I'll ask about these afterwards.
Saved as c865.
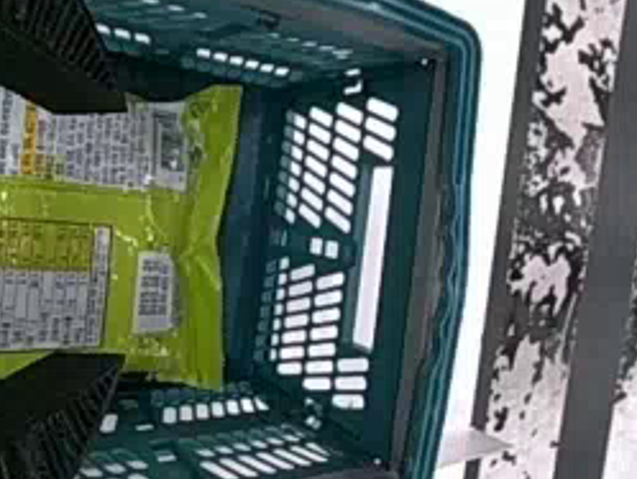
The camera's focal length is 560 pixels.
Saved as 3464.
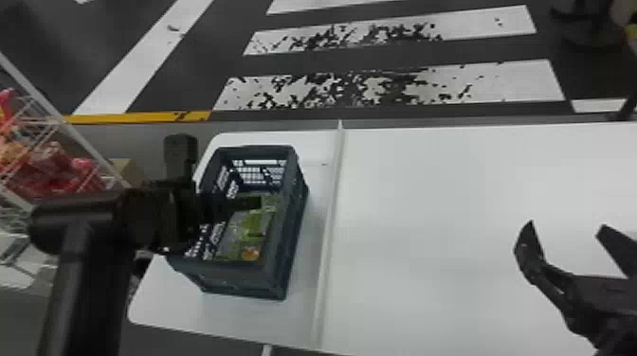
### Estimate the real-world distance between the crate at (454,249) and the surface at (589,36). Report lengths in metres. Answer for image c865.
1.84 m

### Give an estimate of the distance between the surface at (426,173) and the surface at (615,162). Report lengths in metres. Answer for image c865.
1.95 m

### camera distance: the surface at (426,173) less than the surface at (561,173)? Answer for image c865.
yes

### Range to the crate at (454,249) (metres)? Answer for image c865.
0.23 m

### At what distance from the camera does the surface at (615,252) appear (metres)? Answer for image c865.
1.98 m

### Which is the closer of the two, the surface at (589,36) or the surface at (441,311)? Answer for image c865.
the surface at (441,311)

